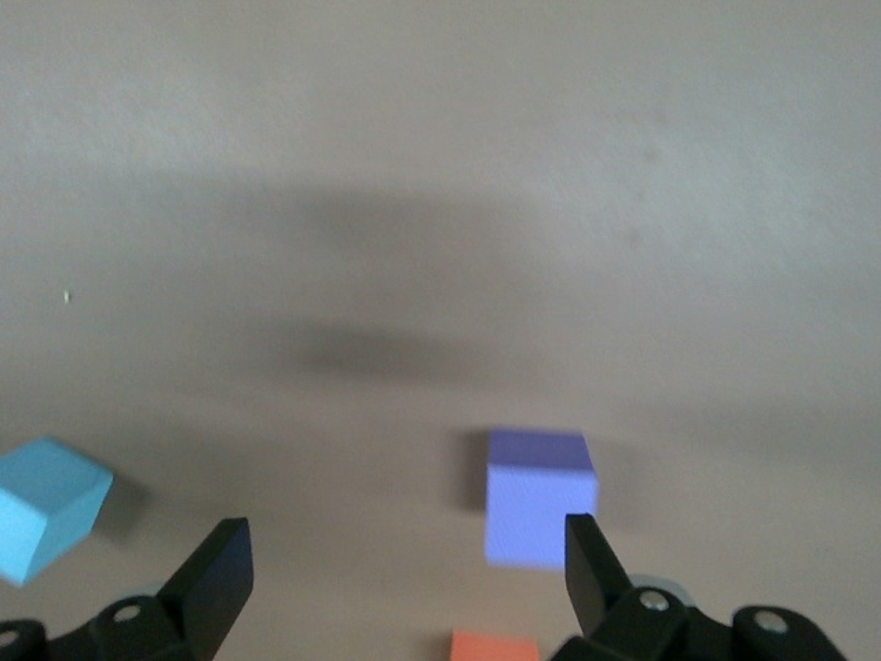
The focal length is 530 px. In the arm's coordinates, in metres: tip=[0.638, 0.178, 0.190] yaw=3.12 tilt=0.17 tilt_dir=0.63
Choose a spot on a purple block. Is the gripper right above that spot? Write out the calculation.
Purple block: at (538, 499)
Where the gripper would land: (464, 359)
Offset right in the picture ≈ 0.047 m
Offset up in the picture ≈ -0.063 m
Picture right, in the arm's axes = (cos(yaw), sin(yaw)) = (cos(3.12), sin(3.12)) = (-1.000, 0.022)
Picture up, in the arm's axes = (-sin(yaw), cos(yaw)) = (-0.022, -1.000)
Move = offset right × picture right + offset up × picture up = 0.047 × (-1.000, 0.022) + (-0.063) × (-0.022, -1.000) = (-0.046, 0.064) m
New position = tip + move = (0.638, 0.178) + (-0.046, 0.064) = (0.592, 0.242) m
Distance to move = √((-0.046)² + 0.064²) = 0.079 m
Lined up (within 0.02 m)? 0.079 ≥ 0.02, so no
